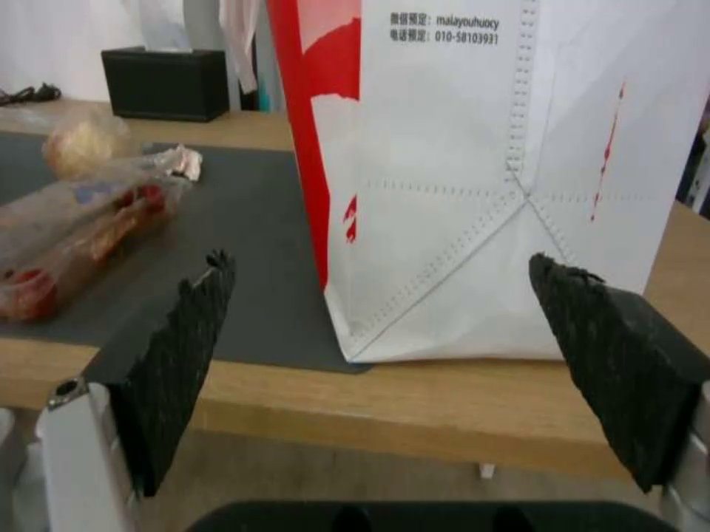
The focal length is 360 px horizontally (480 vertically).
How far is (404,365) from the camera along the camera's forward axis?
252mm

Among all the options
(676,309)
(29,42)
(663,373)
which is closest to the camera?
(663,373)

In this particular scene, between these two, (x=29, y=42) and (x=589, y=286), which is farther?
(x=29, y=42)

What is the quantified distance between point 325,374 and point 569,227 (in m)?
0.167

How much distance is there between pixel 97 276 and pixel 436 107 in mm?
303

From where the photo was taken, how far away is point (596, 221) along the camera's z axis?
21.5 cm

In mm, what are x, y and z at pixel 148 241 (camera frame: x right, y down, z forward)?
(-207, -17, 362)

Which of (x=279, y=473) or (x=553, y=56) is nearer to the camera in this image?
(x=553, y=56)

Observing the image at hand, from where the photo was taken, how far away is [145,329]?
81 mm

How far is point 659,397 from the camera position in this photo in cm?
7.6

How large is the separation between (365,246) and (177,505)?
1.087m

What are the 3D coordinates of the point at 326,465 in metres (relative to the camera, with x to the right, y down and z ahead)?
(-0.089, 0.470, 1.128)

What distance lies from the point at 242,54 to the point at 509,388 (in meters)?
0.267

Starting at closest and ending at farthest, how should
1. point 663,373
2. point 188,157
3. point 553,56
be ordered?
point 663,373 → point 553,56 → point 188,157

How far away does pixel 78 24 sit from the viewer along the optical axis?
0.831 metres

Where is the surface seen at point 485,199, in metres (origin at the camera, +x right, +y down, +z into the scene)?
(0.075, -0.028, 0.209)

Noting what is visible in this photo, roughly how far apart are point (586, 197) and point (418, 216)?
9.8 centimetres

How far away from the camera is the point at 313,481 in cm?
109.2

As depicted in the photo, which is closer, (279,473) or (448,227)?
(448,227)

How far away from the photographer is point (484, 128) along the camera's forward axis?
197 millimetres

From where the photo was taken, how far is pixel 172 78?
0.715 m

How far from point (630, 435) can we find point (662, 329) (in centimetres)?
2.0

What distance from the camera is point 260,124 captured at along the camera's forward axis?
71.6 cm
